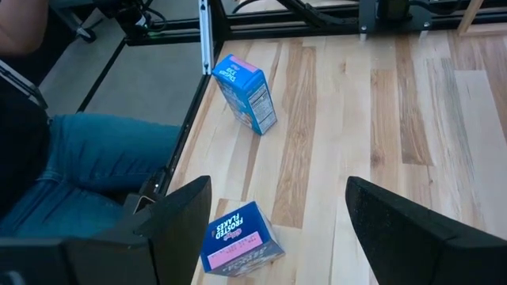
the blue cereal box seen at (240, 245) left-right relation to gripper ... left
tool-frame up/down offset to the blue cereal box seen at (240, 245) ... 12.1 cm down
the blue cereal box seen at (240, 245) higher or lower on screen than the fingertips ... lower
